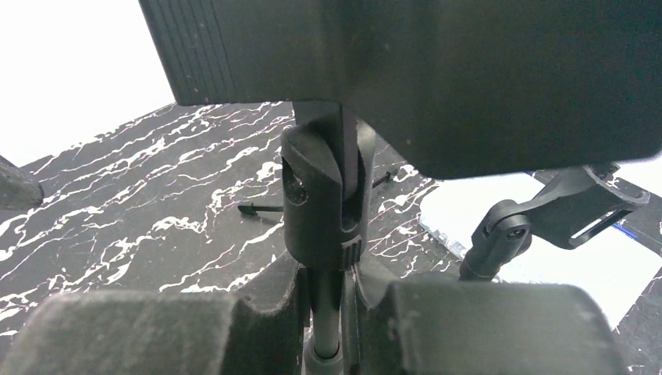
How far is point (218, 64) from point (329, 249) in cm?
5.1

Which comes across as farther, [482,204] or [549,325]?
[482,204]

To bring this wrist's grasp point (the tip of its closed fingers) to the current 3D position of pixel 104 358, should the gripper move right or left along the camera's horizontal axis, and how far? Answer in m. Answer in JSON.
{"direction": "left", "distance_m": 0.018}

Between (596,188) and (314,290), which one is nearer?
(314,290)

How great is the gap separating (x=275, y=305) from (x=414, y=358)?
38mm

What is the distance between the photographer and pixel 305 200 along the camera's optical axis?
78 millimetres

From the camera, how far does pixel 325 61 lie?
5.7 cm

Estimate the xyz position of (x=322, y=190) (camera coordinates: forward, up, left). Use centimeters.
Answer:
(7.4, 0.0, 0.2)

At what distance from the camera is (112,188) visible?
0.460 m

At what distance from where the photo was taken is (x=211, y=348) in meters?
0.033

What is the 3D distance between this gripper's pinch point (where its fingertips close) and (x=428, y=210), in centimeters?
26.4

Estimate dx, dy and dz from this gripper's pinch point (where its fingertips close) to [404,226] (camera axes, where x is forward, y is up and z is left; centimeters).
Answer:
(26.1, -2.4, -9.0)

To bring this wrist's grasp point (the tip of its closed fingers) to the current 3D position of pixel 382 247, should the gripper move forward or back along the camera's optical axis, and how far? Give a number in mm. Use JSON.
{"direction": "forward", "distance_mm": 243}

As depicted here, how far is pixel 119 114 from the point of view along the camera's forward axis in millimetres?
576

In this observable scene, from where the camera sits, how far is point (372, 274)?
90 millimetres

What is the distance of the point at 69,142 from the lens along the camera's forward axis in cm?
52.9

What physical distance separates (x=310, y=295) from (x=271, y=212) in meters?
0.329

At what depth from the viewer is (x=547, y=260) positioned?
0.366m

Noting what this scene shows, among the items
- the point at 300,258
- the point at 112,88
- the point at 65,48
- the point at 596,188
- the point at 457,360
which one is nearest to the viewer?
the point at 457,360

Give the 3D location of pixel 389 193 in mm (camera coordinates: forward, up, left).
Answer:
(448, -3, -77)

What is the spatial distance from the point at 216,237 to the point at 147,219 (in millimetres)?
100

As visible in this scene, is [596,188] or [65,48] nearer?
[596,188]

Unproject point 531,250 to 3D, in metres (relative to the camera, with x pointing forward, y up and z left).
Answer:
(0.377, -0.067, -0.224)

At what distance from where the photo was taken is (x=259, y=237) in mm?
403

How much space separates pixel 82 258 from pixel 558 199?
0.466 m

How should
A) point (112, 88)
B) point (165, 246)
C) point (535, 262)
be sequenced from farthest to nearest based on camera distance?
1. point (112, 88)
2. point (165, 246)
3. point (535, 262)

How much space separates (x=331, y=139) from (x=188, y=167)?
463 mm
